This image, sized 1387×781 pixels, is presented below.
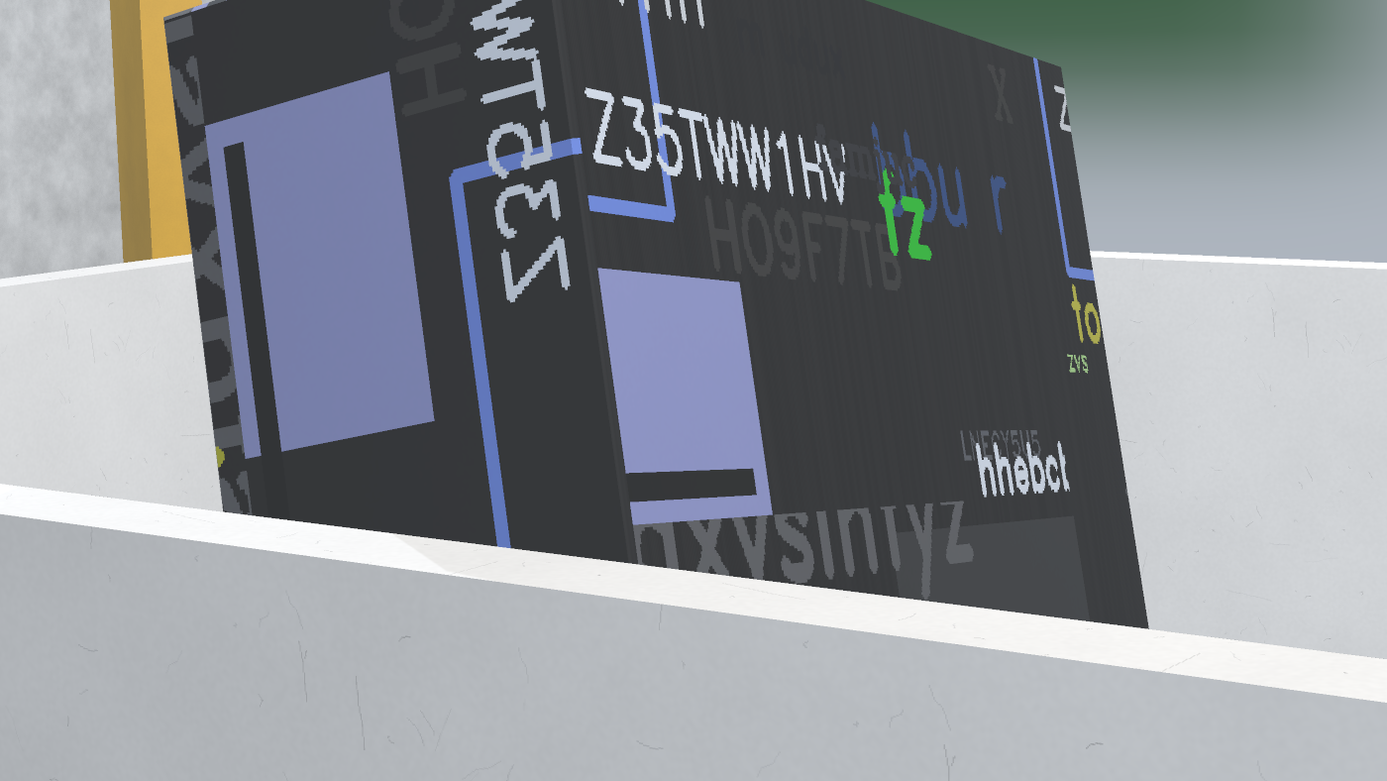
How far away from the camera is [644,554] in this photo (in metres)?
0.278

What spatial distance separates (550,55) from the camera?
0.929 feet

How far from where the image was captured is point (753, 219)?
31.6 centimetres

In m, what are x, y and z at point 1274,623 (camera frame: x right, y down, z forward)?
(0.116, 0.047, 0.477)

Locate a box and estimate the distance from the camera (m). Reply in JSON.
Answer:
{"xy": [658, 290], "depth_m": 0.291}

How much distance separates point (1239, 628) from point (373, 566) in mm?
298

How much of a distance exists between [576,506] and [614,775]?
0.075m

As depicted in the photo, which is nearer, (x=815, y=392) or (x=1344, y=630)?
(x=815, y=392)

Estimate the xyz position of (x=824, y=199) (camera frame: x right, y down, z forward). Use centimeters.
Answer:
(1.8, -2.7, 33.5)

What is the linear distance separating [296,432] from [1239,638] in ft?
0.803

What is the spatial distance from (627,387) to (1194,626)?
23.7cm

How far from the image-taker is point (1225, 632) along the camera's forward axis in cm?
48.2

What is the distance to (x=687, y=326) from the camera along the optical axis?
0.971ft

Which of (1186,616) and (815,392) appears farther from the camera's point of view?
(1186,616)

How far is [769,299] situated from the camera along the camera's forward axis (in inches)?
12.44

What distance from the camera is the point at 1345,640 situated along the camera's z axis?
469 millimetres

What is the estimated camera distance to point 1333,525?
468mm

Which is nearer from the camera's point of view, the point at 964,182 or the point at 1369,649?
the point at 964,182
